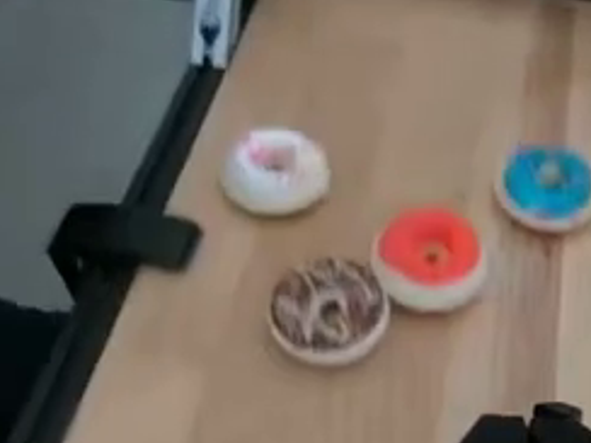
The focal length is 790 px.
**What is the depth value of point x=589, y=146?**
Roughly 38.7 cm from the viewpoint.

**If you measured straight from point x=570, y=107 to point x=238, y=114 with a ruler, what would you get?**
Straight line: 17.3 cm.

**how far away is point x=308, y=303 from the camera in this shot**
Roughly 31.7 cm from the viewpoint.

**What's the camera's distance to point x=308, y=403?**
Somewhere near 30.8 cm.

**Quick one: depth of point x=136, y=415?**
About 31.2 cm.

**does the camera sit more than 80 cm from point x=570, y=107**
No.

